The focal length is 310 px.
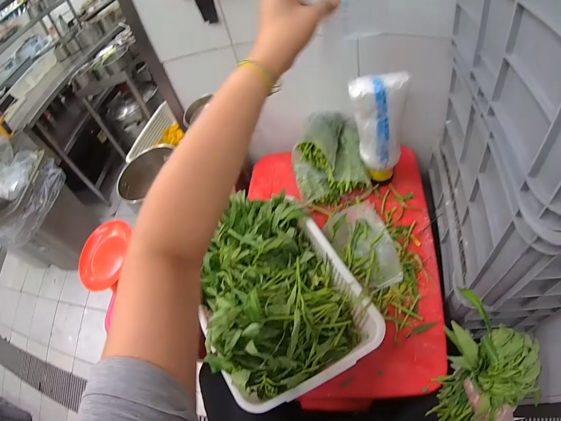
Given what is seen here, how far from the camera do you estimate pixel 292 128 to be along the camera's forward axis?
3.190 ft

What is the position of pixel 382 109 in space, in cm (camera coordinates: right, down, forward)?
(19.9, -20.8, 57.9)

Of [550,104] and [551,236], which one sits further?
[551,236]

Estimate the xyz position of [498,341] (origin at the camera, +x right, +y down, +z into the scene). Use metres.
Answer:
(0.243, 0.143, 0.261)

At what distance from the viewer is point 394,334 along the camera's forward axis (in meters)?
0.578

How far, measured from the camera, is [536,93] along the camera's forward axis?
0.798 feet

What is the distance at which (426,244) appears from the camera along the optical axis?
26.40 inches

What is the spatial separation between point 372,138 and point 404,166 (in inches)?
9.16

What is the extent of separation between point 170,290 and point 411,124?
0.829m

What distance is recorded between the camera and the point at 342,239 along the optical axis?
0.706m

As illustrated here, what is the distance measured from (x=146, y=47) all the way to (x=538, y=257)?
3.254ft

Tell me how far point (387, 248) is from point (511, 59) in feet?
1.575

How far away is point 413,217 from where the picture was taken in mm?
718

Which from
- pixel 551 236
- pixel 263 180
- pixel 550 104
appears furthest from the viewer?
pixel 263 180

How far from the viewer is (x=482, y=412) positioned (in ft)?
0.807

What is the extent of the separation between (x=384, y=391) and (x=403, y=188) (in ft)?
1.674

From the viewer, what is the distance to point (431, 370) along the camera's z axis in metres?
0.520

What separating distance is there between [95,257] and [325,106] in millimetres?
775

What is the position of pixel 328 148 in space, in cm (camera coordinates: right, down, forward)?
(11.4, -15.2, 74.4)

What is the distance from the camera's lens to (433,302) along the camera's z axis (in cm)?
59.5

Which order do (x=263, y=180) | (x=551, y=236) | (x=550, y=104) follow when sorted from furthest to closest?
(x=263, y=180) → (x=551, y=236) → (x=550, y=104)
